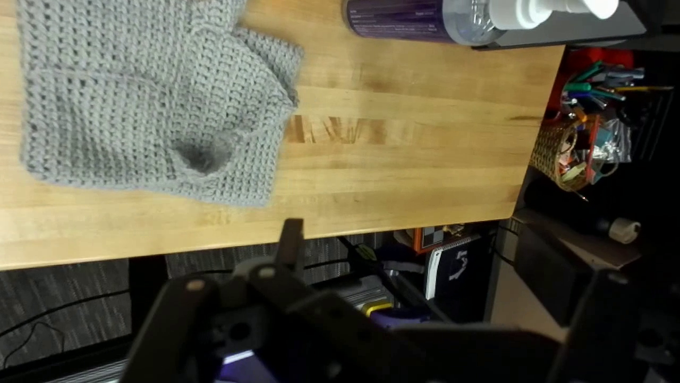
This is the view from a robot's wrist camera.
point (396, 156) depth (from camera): 42 cm
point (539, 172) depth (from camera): 95 cm
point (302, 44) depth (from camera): 34 cm
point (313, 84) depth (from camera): 35 cm
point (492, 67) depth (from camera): 44 cm
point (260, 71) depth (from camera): 30 cm
